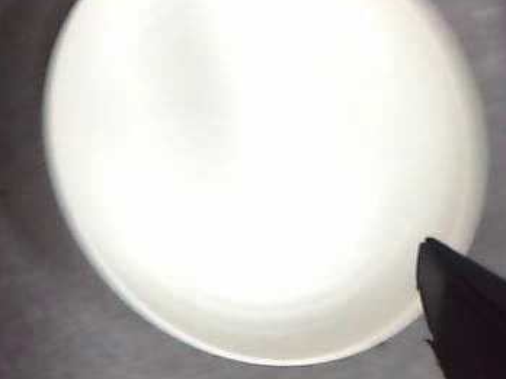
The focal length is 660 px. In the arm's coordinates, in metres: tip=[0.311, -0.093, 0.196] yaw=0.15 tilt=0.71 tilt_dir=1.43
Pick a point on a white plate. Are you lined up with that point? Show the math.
White plate: at (262, 134)
Going straight down, the gripper lands at: (121, 293)
Offset right in the image ≈ 0.068 m
Offset up in the image ≈ 0.075 m
Image right, in the arm's axes = (cos(yaw), sin(yaw)) = (cos(0.15), sin(0.15)) = (0.989, 0.149)
Image up, in the arm's axes = (-sin(yaw), cos(yaw)) = (-0.149, 0.989)
Move = offset right × image right + offset up × image up = 0.068 × (0.989, 0.149) + 0.075 × (-0.149, 0.989) = (0.056, 0.084) m
New position = tip + move = (0.311, -0.093) + (0.056, 0.084) = (0.367, -0.009) m
Distance to move = √(0.056² + 0.084²) = 0.101 m
Lined up (within 0.02 m)? 0.101 ≥ 0.02, so no
